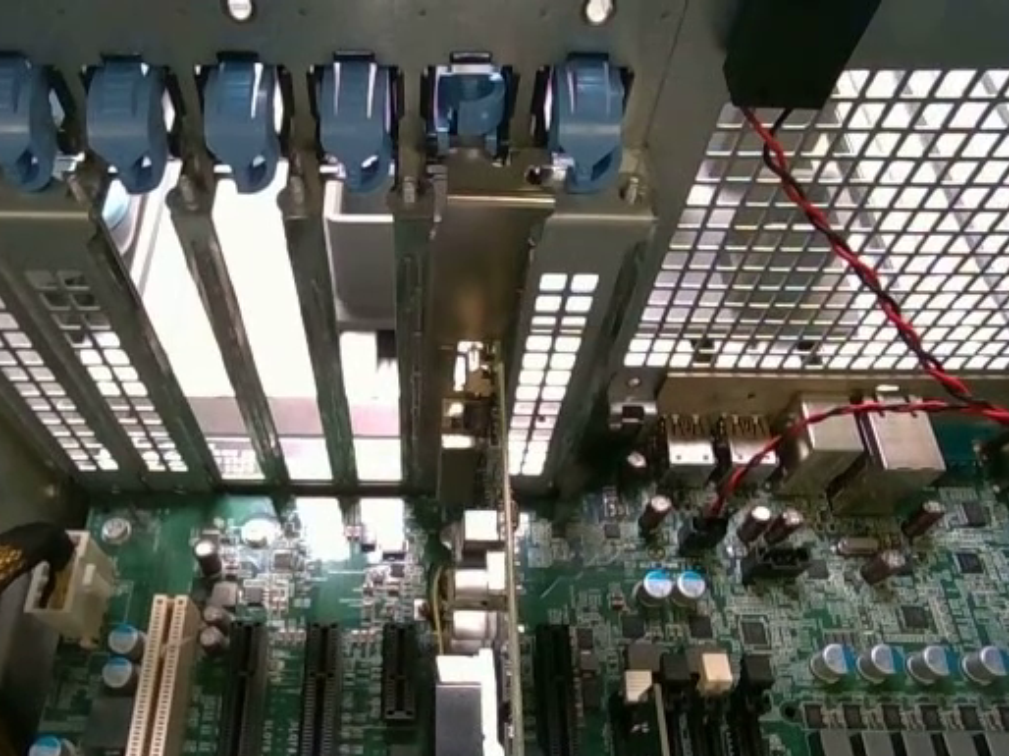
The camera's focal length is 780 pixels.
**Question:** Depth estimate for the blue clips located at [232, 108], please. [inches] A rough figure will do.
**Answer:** 5 inches.

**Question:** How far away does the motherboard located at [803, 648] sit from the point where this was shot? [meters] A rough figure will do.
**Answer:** 0.21 meters.

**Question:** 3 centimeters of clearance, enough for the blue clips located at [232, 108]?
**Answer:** Yes.

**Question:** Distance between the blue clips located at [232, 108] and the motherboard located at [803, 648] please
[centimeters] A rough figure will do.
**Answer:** 19 centimeters.

